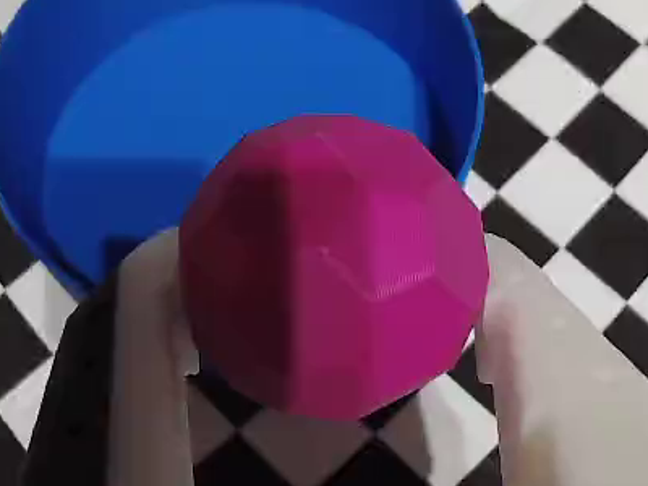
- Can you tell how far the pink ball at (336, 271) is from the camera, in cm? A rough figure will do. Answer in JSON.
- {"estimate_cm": 9}
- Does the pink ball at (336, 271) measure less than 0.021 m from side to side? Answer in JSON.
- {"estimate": false}
